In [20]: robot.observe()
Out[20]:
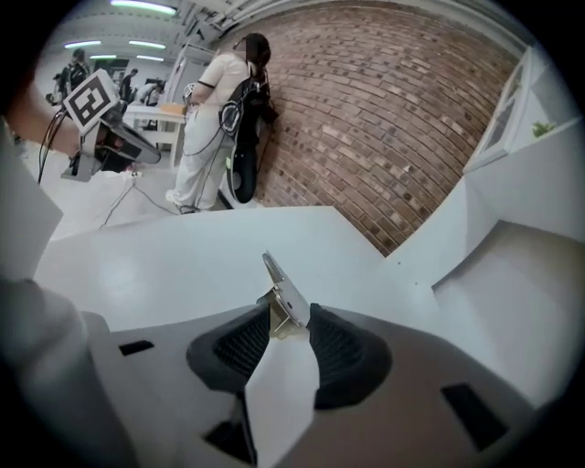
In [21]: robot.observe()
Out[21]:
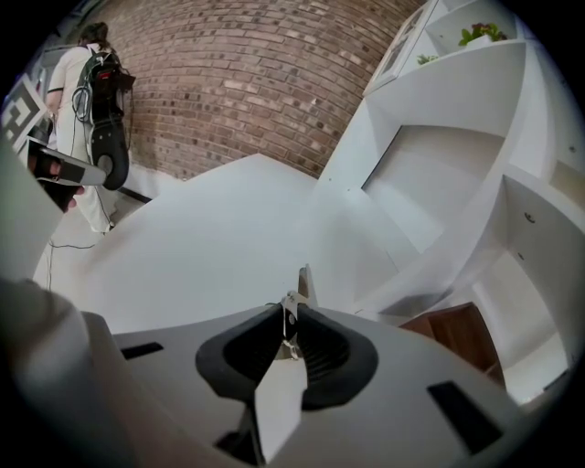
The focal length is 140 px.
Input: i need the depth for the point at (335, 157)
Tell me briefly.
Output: I'd say 0.631 m.
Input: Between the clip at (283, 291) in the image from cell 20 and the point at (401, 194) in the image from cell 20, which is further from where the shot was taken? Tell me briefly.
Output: the point at (401, 194) in the image from cell 20
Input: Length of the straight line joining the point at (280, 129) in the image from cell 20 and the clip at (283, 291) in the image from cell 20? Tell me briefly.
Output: I'd say 1.123 m.
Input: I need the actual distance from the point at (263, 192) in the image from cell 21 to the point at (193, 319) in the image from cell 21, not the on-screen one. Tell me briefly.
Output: Somewhere around 0.314 m.
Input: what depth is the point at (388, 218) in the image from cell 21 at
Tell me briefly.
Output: Somewhere near 0.523 m.
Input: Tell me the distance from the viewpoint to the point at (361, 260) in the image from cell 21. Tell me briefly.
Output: I'd say 0.312 m.
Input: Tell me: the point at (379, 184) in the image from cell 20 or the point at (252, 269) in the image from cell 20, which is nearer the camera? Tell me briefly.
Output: It looks like the point at (252, 269) in the image from cell 20 is nearer.
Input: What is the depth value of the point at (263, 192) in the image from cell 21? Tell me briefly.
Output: About 0.348 m from the camera.
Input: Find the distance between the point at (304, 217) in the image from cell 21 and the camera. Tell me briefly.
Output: 0.340 m from the camera.
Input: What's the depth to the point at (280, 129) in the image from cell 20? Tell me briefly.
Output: Somewhere near 0.876 m.
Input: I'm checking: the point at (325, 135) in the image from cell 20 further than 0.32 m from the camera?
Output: yep
